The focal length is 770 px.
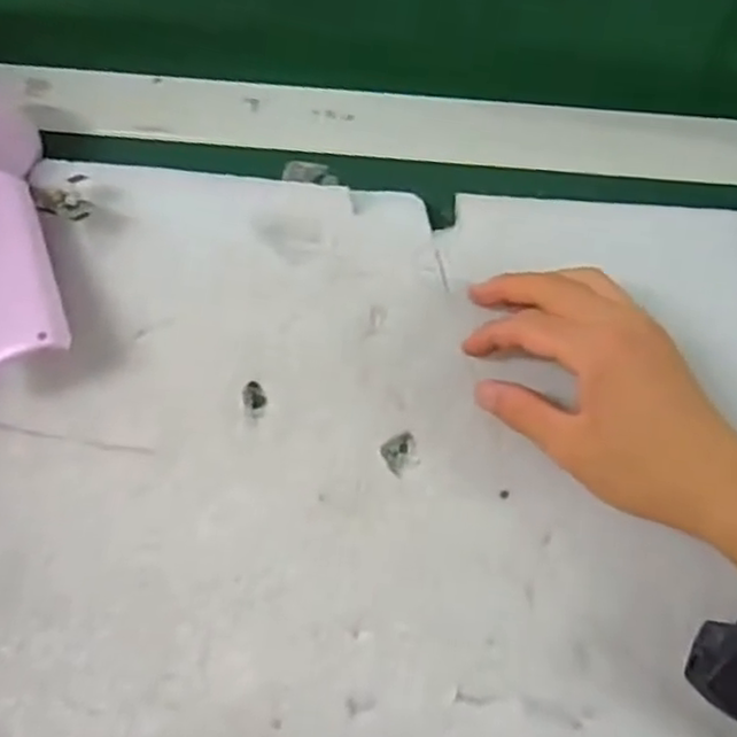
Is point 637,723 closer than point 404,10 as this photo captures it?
Yes

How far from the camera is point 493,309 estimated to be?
37.5 centimetres

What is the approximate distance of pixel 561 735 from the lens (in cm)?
33.0

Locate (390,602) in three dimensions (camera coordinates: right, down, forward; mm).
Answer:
(11, 101, 354)

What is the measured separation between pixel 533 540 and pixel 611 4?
415 millimetres

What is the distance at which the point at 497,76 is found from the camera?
1.965 feet

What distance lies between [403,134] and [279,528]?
21.2 centimetres

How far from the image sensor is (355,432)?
14.80 inches

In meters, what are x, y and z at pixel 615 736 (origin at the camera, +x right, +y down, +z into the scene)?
(0.103, 0.149, 0.330)

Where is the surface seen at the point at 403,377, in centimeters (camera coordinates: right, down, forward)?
(1.8, 0.3, 38.0)

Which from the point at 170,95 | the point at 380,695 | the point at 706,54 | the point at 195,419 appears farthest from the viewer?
the point at 706,54

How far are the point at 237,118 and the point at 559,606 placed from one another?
0.303 m

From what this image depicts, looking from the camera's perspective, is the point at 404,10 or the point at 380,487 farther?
the point at 404,10

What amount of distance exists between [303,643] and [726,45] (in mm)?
472

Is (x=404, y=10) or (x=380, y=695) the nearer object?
(x=380, y=695)

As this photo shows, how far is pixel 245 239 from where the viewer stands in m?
0.400

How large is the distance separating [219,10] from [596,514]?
462mm

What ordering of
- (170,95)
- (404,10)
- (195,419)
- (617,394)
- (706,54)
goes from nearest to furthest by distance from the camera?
(617,394)
(195,419)
(170,95)
(706,54)
(404,10)

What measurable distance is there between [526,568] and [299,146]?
24.9 cm

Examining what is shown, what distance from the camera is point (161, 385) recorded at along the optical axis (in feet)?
1.267

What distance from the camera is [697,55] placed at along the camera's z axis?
52.5cm

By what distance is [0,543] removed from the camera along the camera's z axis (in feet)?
1.209

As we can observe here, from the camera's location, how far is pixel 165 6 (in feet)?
1.849
